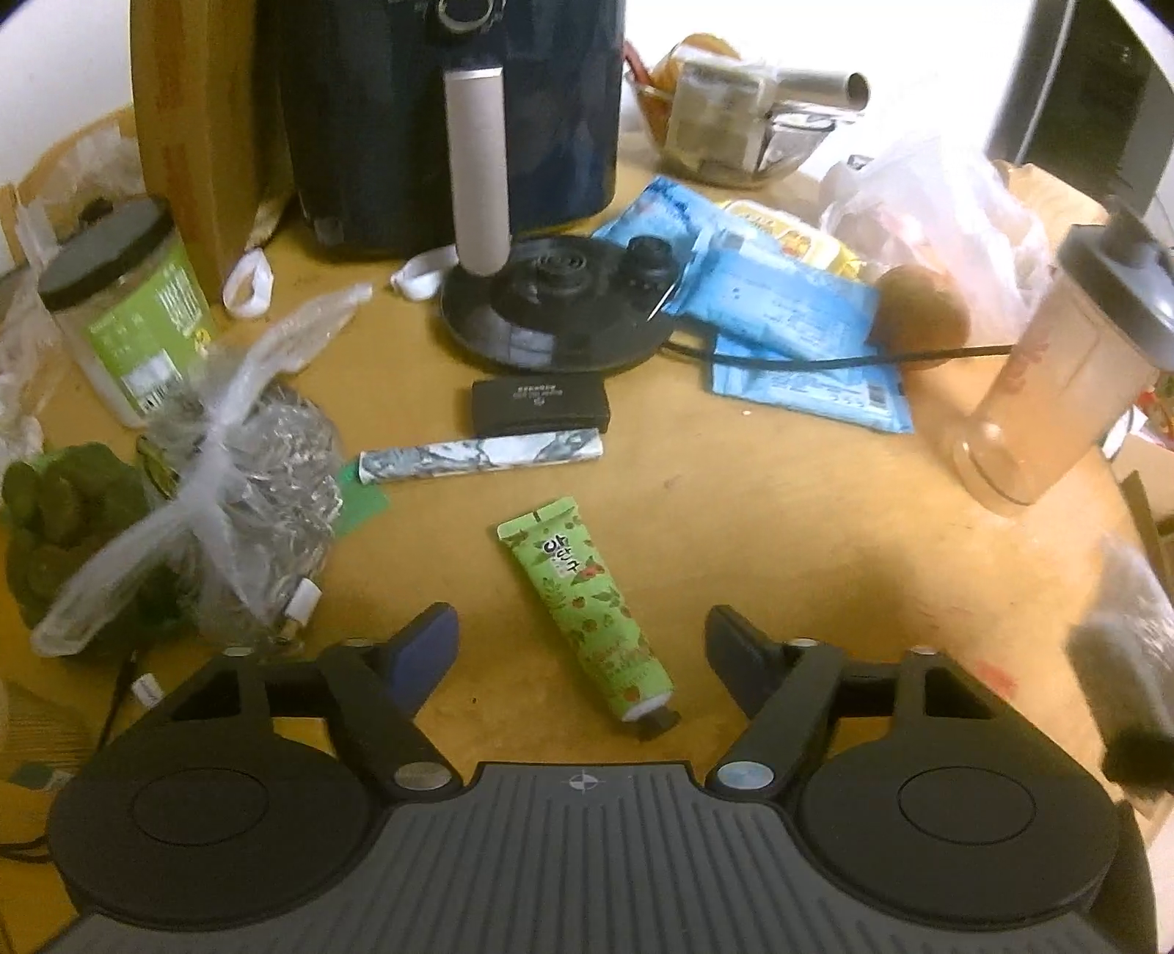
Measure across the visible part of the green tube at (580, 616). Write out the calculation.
True size ≈ 2.3 cm
Endpoints: (557, 629), (621, 594)
Size in the image = √((621 − 557)² + (629 − 594)²) = 73 px
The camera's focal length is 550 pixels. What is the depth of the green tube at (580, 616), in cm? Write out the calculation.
Distance = focal length × true size / size in the image = 550 × 2.3 / 73 = 17.3 cm
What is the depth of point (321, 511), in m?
0.17
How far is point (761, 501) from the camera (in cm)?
21.9
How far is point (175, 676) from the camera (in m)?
0.14
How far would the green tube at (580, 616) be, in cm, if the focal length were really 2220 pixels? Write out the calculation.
Distance = focal length × true size / size in the image = 2220 × 2.3 / 73 = 69.9 cm
